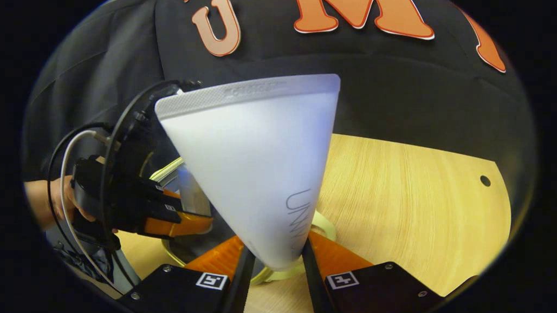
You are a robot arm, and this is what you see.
distance camera pixel (323,261)
=> 3.5 in
the camera and the white tube near (257,161) less than 3.9 in apart? Reply YES or NO.
=> YES
Find the distance between pixel (219,193) and the camera.
=> 2.6 in
Q: distance between the white tube near (257,161) and pixel (246,54)?
=> 22.2 in
Quick one: pixel (247,235) nearer the lens than pixel (377,108)? Reply YES or NO.
=> YES
Pixel (251,124) closer than pixel (246,54)? Reply YES or NO.
=> YES
Could you work out the distance between pixel (219,193) and pixel (247,235)?
=> 1.6 in
Quick one: depth of pixel (265,59)?
=> 18.1 in
